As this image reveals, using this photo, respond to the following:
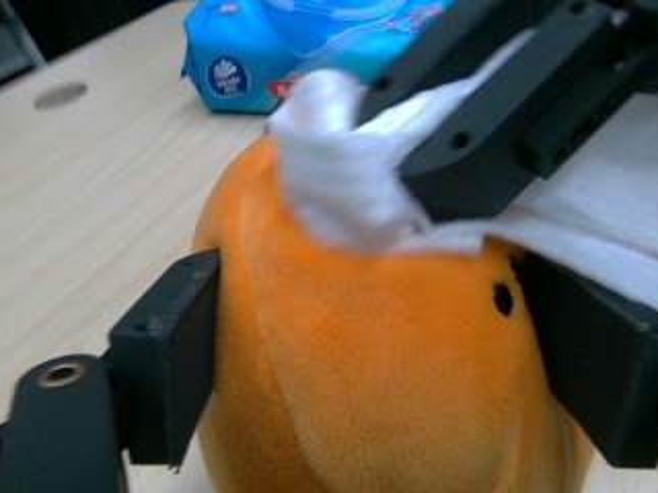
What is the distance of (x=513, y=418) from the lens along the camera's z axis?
0.261 feet

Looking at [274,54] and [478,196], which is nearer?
[478,196]

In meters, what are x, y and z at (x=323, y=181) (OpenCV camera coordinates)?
(-0.001, -0.012, 0.082)

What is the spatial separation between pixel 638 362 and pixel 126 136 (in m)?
0.360

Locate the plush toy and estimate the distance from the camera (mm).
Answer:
[383, 391], 67 mm

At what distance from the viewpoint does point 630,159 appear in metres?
0.087

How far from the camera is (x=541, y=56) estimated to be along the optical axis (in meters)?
0.069

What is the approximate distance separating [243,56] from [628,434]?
0.301 m

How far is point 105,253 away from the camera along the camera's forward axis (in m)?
0.253

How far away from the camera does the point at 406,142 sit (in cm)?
7.5

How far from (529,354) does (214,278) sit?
5.7cm

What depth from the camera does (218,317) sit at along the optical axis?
0.267 ft

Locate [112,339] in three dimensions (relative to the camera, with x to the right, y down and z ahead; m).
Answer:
(-0.031, 0.014, 0.065)

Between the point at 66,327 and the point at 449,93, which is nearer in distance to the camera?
the point at 449,93

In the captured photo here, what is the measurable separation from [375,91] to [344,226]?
2.6 centimetres

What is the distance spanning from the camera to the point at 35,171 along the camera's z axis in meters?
0.327

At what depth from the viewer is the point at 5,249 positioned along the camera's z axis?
269 mm

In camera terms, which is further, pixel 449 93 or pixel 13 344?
pixel 13 344
